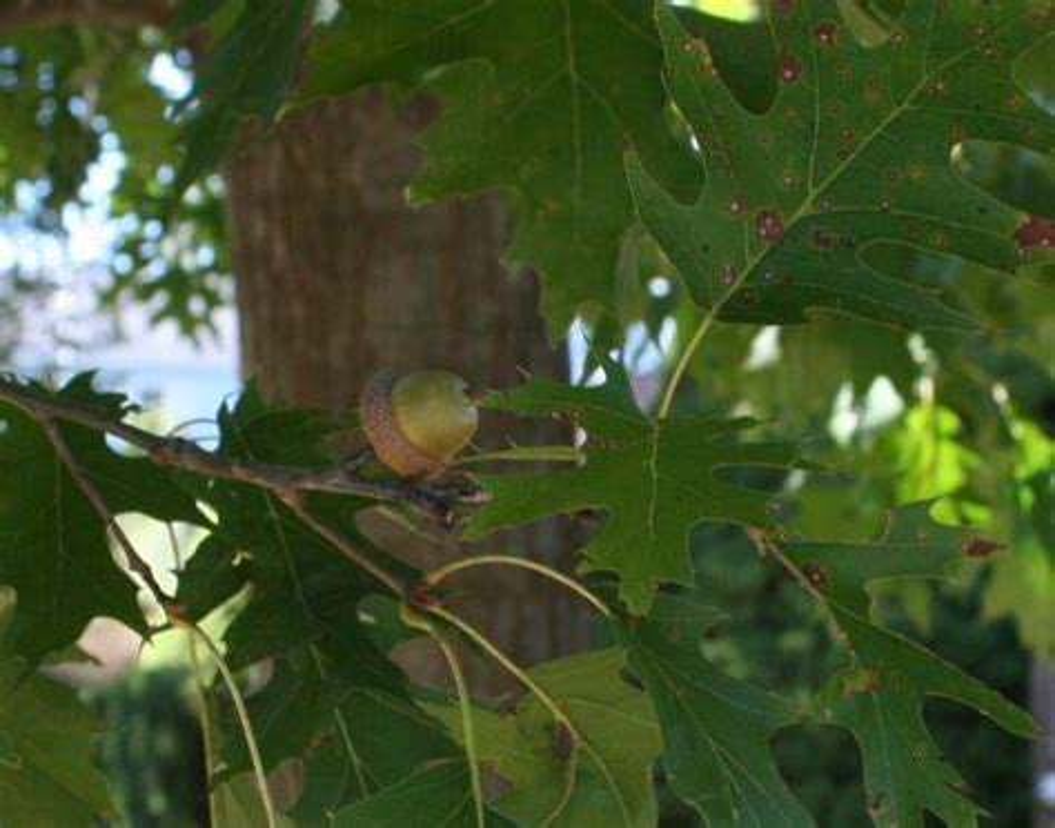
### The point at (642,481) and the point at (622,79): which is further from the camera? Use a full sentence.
Of the point at (642,481) and the point at (622,79), the one farther from the camera is the point at (622,79).

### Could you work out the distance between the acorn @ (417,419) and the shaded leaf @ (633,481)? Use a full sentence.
A straight line from the acorn @ (417,419) to the shaded leaf @ (633,481) would be 0.046 meters long.

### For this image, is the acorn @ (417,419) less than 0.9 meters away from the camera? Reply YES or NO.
YES.

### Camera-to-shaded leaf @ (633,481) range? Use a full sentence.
The shaded leaf @ (633,481) is at a depth of 0.538 meters.

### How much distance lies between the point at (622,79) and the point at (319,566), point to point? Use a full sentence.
Measured point to point, the point at (622,79) and the point at (319,566) are 0.121 meters apart.

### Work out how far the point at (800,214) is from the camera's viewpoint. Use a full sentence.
The estimated depth of the point at (800,214) from the camera is 0.563 meters.

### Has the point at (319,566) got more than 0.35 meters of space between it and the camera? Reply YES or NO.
YES.

